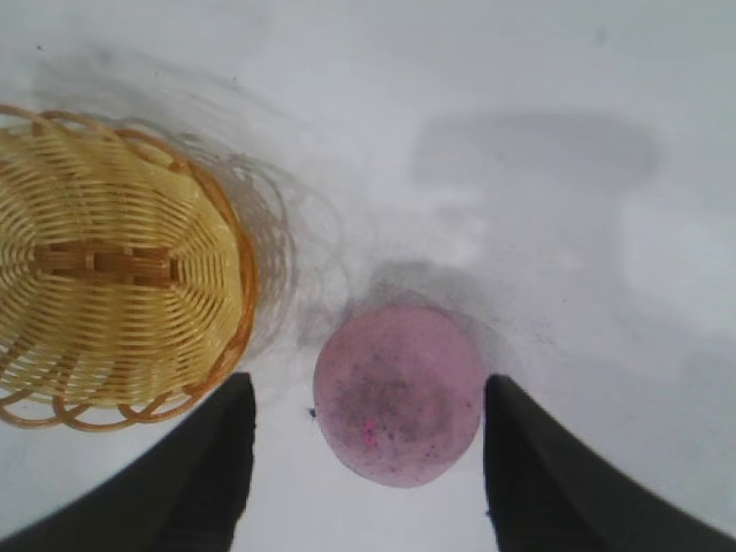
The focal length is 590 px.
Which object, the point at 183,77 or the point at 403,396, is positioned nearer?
the point at 403,396

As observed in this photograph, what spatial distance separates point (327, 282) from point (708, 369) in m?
0.144

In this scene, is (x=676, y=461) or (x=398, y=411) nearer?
(x=398, y=411)

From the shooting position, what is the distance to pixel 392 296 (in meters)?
0.236

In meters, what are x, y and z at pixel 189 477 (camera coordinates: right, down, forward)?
(-0.025, 0.030, 0.082)

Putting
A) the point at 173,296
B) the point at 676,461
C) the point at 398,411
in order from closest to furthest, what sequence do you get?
the point at 398,411
the point at 676,461
the point at 173,296

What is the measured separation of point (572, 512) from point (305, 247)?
18.0 centimetres

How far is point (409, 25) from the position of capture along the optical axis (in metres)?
0.229

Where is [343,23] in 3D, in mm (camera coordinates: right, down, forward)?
(-11, -95, 235)

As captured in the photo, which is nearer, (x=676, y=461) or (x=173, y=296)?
(x=676, y=461)

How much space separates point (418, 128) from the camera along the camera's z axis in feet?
0.754

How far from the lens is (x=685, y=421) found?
0.213 metres

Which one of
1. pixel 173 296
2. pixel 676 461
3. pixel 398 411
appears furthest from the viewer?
pixel 173 296

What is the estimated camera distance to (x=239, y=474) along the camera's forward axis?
0.363 ft

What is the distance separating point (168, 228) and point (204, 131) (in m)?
0.044

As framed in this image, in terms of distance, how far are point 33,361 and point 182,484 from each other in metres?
0.211

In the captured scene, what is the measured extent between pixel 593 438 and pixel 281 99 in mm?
180

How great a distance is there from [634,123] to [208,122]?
16.7 cm

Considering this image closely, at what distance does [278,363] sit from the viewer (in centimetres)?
25.0

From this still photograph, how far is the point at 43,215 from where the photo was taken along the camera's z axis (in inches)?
10.11

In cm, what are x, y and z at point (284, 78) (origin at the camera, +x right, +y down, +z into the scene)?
(-3.6, -7.6, 24.2)

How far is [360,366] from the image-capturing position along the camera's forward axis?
19.6 cm

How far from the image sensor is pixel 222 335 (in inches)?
9.21
